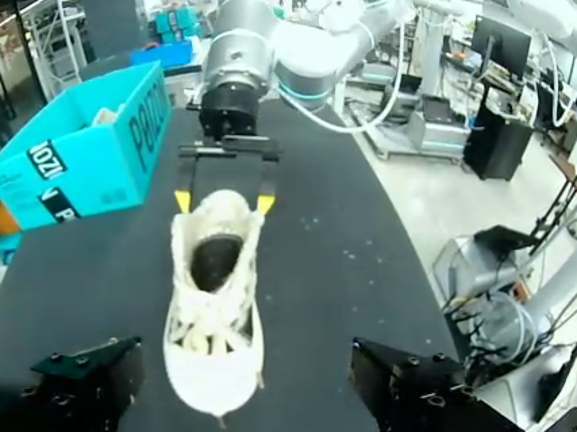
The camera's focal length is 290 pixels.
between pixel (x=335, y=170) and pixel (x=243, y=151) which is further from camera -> That would be pixel (x=335, y=170).
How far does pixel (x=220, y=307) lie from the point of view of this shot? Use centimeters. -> That's 23.3 centimetres.
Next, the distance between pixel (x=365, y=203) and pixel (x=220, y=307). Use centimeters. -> 30.1 centimetres
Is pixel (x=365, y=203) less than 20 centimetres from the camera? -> no
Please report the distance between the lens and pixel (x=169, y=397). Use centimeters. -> 22.3 centimetres or so.
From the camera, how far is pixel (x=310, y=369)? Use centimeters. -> The depth is 26.1 centimetres.
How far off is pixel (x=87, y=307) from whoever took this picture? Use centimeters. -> Maybe 28.2 centimetres.
